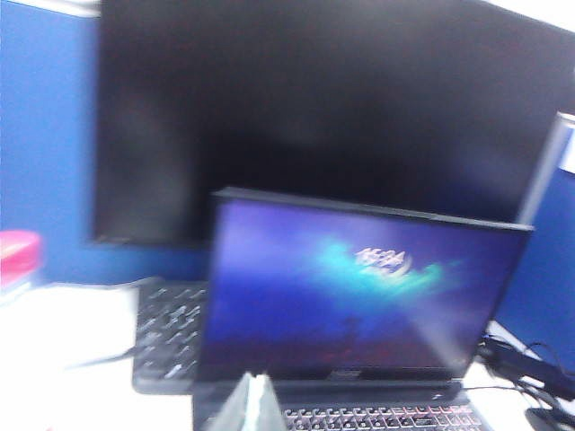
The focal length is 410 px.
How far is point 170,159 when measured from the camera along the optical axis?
46.0 cm

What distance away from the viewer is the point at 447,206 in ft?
1.944

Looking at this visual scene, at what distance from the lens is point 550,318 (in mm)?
808

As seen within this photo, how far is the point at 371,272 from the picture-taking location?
0.445m

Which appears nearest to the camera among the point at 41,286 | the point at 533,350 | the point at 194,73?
the point at 194,73

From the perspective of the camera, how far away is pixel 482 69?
51.2cm

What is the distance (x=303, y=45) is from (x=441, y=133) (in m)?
0.220

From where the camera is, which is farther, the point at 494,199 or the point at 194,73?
the point at 494,199

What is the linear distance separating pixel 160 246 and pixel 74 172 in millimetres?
175

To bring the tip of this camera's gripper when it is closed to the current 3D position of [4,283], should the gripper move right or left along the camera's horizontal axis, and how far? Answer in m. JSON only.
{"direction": "left", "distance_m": 0.168}

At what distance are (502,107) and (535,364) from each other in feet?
1.338

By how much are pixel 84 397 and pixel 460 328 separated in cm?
43.7

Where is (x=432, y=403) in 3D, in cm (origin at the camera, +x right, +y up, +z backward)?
(17.2, -23.4, -51.3)

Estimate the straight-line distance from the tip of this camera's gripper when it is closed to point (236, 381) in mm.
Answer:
397

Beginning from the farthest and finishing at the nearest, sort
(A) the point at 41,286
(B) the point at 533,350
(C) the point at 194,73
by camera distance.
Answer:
(B) the point at 533,350 > (A) the point at 41,286 > (C) the point at 194,73

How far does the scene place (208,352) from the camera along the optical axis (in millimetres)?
437

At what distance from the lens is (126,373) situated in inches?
18.62

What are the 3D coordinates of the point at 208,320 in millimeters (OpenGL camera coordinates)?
(-89, -107, -422)

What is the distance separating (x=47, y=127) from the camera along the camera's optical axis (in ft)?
1.725

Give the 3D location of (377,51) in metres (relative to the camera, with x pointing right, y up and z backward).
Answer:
(0.094, 0.188, -0.466)

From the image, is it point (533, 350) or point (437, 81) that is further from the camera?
point (533, 350)

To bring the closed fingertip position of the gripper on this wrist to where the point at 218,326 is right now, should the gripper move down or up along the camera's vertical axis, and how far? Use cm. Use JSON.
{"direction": "down", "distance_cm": 7.7}

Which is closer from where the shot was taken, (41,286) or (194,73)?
(194,73)

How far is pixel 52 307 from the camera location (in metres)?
0.549

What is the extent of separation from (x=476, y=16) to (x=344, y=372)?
0.450 metres

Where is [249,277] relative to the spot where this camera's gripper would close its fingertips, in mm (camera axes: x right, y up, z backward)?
(-37, -23, -317)

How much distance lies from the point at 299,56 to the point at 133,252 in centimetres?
39.2
